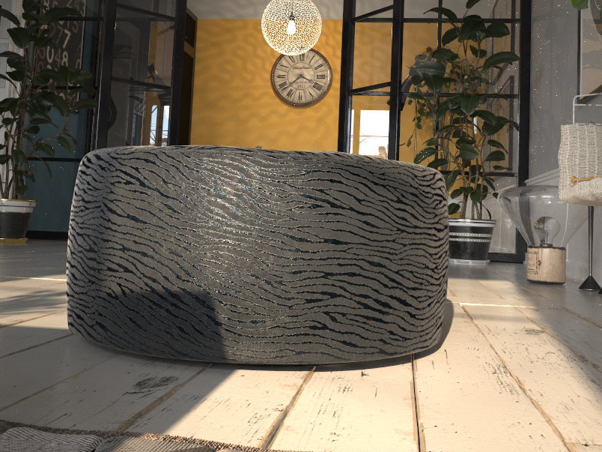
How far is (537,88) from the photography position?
14.7ft

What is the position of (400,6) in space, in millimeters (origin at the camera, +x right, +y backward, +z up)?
(692, -4457, 1516)

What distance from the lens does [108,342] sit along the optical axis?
1063 mm

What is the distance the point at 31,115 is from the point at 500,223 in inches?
134

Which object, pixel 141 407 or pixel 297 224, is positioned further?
pixel 297 224

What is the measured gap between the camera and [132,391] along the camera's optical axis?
0.88 metres

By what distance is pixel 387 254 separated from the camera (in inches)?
41.2

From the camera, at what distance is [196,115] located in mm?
7894

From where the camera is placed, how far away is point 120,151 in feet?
3.52

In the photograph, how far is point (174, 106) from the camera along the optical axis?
5.12m

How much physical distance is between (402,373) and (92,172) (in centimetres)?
61

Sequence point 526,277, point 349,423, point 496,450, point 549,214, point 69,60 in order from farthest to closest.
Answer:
point 69,60 → point 526,277 → point 549,214 → point 349,423 → point 496,450

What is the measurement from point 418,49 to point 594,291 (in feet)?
8.99

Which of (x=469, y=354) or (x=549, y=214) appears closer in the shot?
(x=469, y=354)

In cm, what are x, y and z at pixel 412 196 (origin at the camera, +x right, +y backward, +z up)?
(18, -109, 5)

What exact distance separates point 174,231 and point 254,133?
689 cm

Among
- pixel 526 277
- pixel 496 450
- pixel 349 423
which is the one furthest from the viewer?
pixel 526 277

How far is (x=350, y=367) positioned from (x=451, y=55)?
3186mm

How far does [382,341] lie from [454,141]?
400cm

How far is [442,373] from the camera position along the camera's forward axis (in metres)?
1.06

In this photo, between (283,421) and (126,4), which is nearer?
(283,421)

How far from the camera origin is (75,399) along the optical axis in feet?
2.74

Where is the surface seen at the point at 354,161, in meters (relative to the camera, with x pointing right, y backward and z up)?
(0.08, -1.03, 0.10)
